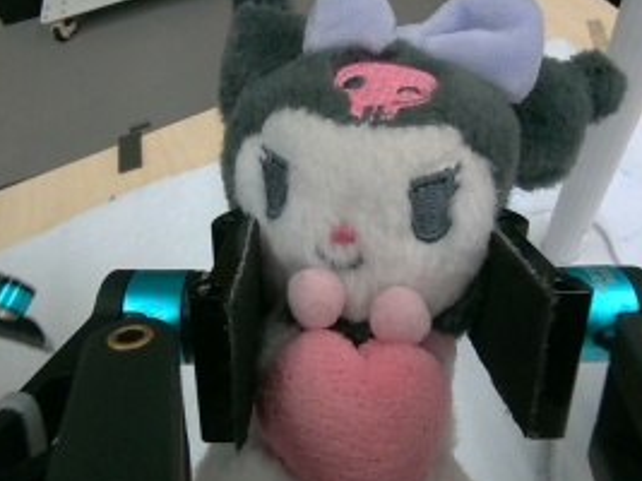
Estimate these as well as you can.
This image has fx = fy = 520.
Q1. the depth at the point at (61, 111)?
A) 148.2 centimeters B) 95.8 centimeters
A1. A

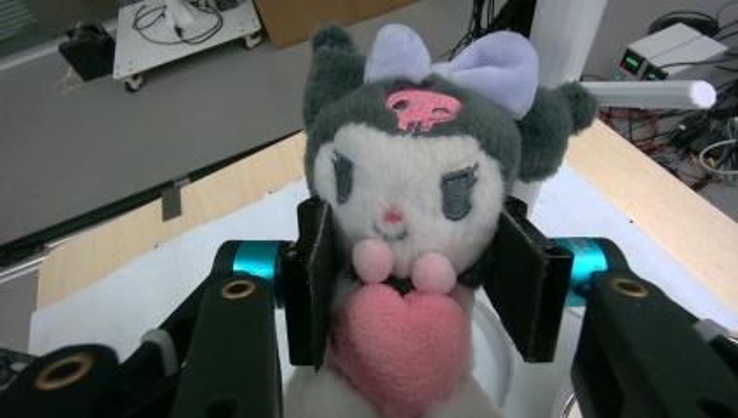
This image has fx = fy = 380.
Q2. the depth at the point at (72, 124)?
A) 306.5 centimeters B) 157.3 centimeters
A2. B

